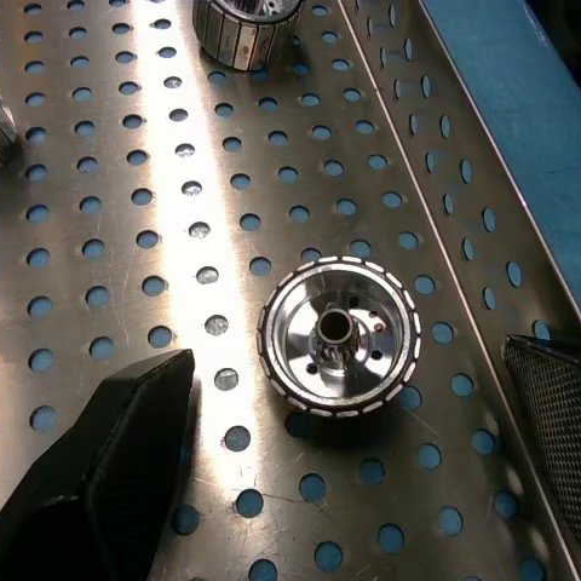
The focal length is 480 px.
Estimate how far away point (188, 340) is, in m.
0.118
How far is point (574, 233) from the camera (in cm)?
14.4
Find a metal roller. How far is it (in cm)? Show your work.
Pixel: (245, 33)
Opposite edges: (196, 35), (291, 35)
Apparent size = 291 - 196 = 95 px
Real size ≈ 3.0 cm
Distance = focal length * real size / apparent size = 480 * 3.0 / 95 = 15.2 cm
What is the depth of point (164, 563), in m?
0.097
